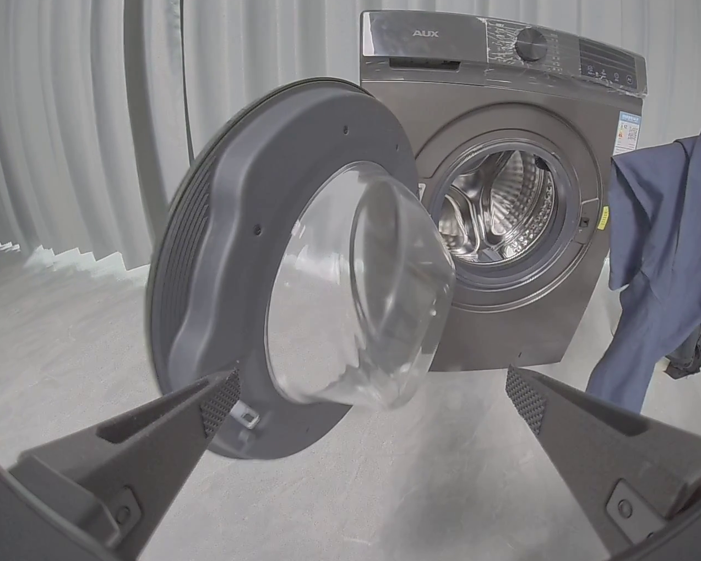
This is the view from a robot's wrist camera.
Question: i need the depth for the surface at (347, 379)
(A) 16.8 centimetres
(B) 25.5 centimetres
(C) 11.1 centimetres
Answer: B

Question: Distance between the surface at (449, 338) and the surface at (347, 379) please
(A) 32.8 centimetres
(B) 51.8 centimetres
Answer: B

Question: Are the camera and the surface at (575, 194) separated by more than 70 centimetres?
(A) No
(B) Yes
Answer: A

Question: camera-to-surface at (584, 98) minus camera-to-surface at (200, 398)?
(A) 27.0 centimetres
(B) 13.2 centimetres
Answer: A

